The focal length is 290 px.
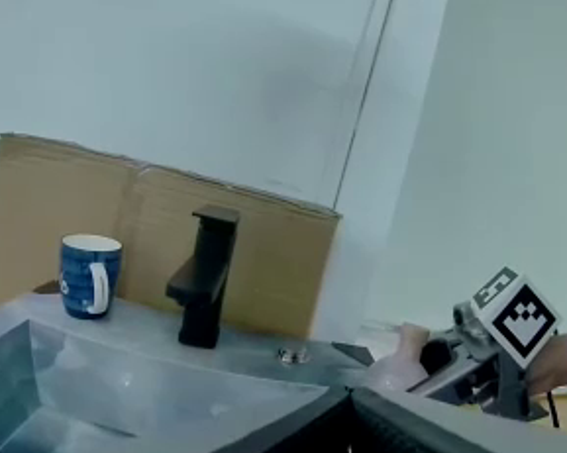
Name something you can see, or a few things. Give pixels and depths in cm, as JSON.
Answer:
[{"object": "blue mug", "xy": [91, 277], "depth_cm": 32.3}]

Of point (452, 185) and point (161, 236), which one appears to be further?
point (452, 185)

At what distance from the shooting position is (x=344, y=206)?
1.477 ft

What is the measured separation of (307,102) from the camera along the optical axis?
1.481ft

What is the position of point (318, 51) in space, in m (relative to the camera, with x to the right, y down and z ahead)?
(0.048, -0.285, 0.443)

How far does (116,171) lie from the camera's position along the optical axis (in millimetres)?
436

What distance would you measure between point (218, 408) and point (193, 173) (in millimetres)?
319

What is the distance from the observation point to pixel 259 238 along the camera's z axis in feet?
1.456

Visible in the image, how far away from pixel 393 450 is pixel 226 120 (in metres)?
0.463

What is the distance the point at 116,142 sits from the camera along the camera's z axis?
1.479ft

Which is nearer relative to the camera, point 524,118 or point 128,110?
point 128,110

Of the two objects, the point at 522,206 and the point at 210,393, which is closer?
the point at 210,393

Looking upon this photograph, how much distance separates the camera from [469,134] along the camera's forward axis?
671 millimetres

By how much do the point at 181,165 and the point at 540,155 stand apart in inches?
38.03

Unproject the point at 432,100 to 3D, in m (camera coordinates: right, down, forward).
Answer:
(0.367, -0.328, 0.659)

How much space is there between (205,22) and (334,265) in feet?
1.471

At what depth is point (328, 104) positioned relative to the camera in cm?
45.2

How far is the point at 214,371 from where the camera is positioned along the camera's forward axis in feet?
1.022
